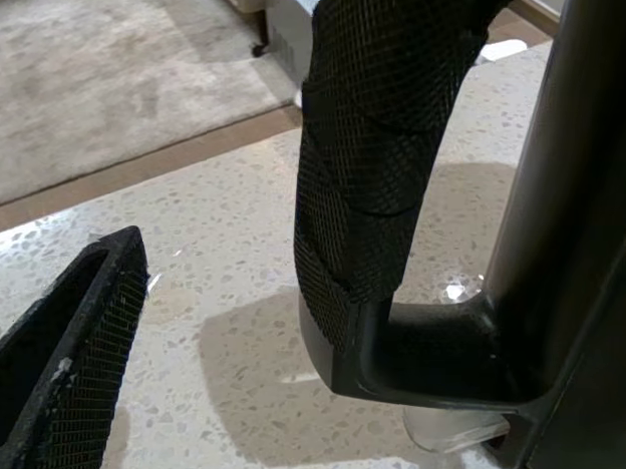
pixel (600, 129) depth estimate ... 11.3 cm.
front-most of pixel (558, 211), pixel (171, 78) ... Pixel (558, 211).
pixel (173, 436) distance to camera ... 22.2 cm.
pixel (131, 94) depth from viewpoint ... 180.9 cm.
